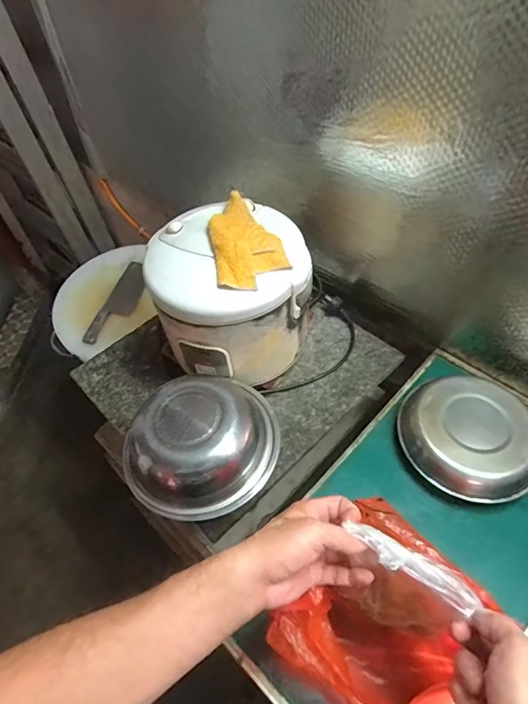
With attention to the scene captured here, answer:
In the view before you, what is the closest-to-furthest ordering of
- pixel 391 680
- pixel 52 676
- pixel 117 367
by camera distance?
pixel 52 676, pixel 391 680, pixel 117 367

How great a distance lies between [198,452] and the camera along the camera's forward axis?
0.581 meters

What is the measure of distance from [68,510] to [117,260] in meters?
0.891

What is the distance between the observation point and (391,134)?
647 mm

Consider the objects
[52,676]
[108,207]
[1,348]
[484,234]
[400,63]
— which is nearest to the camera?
[52,676]

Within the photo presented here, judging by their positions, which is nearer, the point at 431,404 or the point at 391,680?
the point at 391,680

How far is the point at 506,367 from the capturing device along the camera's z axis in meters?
0.757

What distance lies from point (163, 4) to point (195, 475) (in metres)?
1.159

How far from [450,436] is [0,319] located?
74.05 inches

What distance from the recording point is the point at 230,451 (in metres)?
0.591

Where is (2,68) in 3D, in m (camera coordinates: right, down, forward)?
(-0.706, -0.764, 1.191)

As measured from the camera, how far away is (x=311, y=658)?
0.441 meters

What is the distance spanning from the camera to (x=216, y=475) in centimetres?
59.5

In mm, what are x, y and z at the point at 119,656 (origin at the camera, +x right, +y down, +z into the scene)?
(-109, 229, 333)

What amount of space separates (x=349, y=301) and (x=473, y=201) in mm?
347

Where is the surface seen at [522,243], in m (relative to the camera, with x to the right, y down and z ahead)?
(0.359, -0.151, 0.612)

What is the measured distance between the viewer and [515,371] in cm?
74.6

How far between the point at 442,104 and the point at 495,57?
0.080m

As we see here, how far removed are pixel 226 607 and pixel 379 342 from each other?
0.598 m

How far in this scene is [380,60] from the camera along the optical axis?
1.959ft

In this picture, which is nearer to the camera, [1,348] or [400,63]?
[400,63]

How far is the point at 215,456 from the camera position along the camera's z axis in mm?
585

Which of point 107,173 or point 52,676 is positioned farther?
point 107,173
